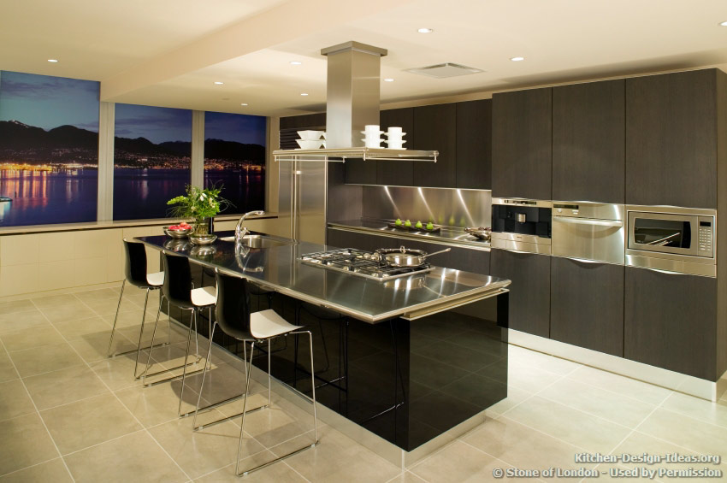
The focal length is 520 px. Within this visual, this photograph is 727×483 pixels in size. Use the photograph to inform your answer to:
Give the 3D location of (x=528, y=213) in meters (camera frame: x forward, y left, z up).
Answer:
(4.71, -1.49, 0.25)

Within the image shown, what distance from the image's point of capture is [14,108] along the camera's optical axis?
6363mm

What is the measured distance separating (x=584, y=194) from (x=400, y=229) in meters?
2.44

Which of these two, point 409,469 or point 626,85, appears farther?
point 626,85

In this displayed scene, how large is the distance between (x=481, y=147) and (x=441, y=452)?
3317 millimetres

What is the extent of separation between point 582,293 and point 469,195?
2054mm

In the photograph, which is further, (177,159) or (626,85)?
(177,159)

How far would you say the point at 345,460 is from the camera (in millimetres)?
2924

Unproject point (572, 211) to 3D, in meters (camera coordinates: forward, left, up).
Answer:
(4.40, -1.75, 0.25)

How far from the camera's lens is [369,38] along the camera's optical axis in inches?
137

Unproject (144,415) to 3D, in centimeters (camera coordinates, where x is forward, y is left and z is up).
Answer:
(344, 143, -114)

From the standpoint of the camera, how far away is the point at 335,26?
3.16 meters

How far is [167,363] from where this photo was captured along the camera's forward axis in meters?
4.36

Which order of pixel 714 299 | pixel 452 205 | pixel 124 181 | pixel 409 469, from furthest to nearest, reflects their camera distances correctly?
1. pixel 124 181
2. pixel 452 205
3. pixel 714 299
4. pixel 409 469

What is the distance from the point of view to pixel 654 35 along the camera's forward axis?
131 inches

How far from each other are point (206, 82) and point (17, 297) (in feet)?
11.6

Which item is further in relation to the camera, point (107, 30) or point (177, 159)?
point (177, 159)

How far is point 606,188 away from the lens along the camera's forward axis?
4184mm

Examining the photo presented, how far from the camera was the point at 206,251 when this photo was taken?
14.3 ft

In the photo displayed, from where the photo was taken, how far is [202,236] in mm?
4680

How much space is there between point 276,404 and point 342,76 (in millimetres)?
2346

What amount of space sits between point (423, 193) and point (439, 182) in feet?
2.50

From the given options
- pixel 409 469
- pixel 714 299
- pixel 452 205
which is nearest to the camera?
pixel 409 469
